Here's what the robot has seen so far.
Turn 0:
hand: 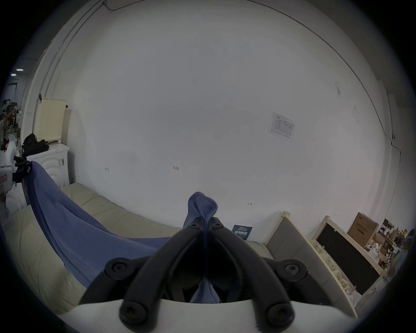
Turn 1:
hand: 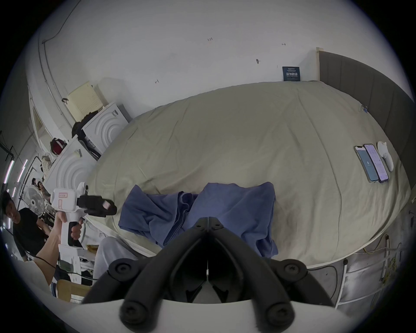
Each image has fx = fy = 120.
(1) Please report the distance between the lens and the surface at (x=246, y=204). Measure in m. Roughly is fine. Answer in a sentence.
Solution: Along the camera's viewing axis, the surface at (x=246, y=204) is 0.21m out.
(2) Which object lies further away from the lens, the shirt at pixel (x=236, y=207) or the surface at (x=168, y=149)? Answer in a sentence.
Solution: Checking the shirt at pixel (x=236, y=207) against the surface at (x=168, y=149), the farther from the camera turns out to be the surface at (x=168, y=149).
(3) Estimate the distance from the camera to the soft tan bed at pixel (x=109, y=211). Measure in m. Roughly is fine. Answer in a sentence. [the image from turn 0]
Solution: The z-distance from the camera to the soft tan bed at pixel (x=109, y=211) is 0.72m.
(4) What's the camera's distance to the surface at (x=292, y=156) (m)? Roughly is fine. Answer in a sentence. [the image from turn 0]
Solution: Looking through the camera, the surface at (x=292, y=156) is about 0.83m away.
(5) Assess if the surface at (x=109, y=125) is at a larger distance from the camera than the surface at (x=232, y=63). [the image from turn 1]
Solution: yes
